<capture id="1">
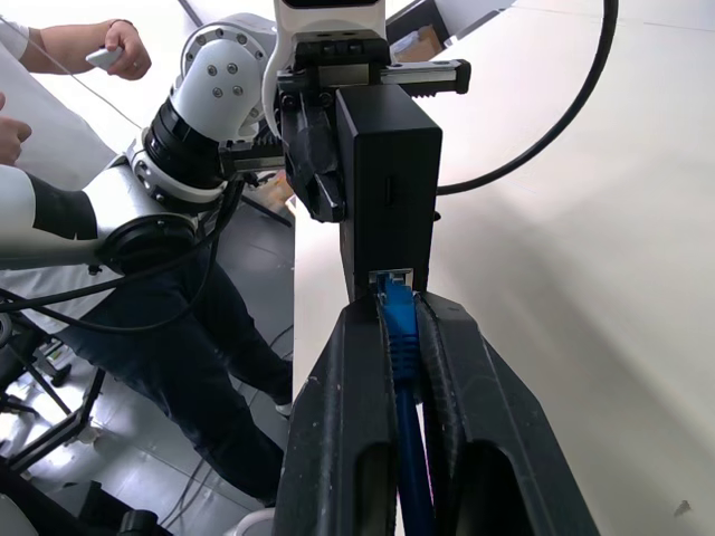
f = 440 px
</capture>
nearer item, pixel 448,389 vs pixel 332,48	pixel 448,389
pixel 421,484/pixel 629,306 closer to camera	pixel 421,484
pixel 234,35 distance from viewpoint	0.219 m
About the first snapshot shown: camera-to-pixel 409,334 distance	0.084 m
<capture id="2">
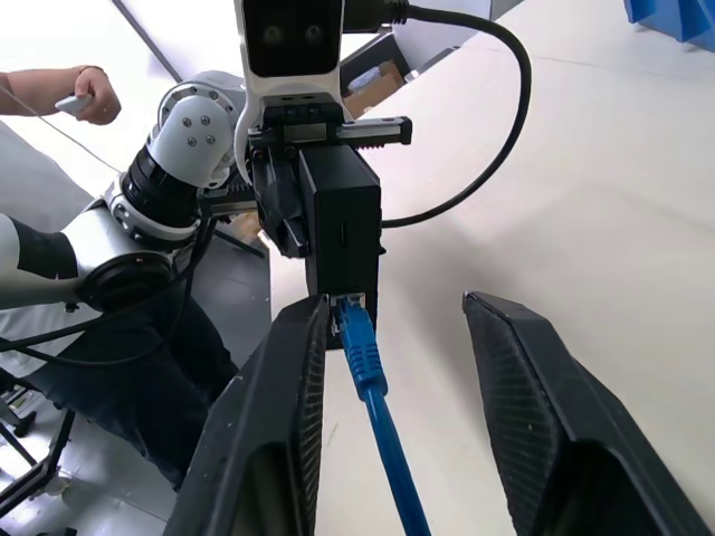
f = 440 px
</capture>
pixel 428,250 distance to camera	0.334 m
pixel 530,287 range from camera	0.262 m
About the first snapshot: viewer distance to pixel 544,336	0.218 m
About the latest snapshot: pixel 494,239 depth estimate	0.307 m
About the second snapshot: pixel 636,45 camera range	0.383 m
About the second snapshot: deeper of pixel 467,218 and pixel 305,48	pixel 467,218
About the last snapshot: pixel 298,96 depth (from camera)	0.185 m
